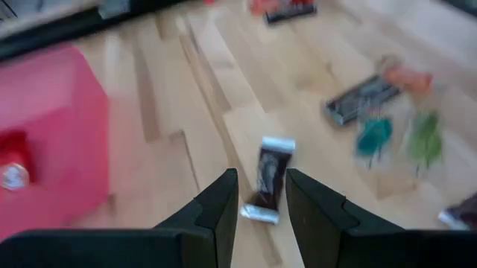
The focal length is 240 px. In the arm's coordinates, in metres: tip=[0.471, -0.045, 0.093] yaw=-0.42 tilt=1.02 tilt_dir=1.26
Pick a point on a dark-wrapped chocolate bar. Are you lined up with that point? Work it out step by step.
Dark-wrapped chocolate bar: at (258, 209)
Spot straight below the gripper: (276, 236)
Gap right in the picture ≈ -0.011 m
Gap up in the picture ≈ 0.017 m
Picture right, in the arm's axes = (cos(yaw), sin(yaw)) = (cos(-0.42), sin(-0.42)) = (0.913, -0.408)
Picture up, in the arm's axes = (-sin(yaw), cos(yaw)) = (0.408, 0.913)
Move = gap right * picture right + gap up * picture up = -0.011 * (0.913, -0.408) + 0.017 * (0.408, 0.913) = (-0.003, 0.020) m
Goal = tip + move = (0.471, -0.045) + (-0.003, 0.020) = (0.468, -0.025) m
Distance to move = sqrt((-0.003)^2 + 0.020^2) = 0.02022 m
Lined up (within 0.02 m)? 0.02022 >= 0.02, so no
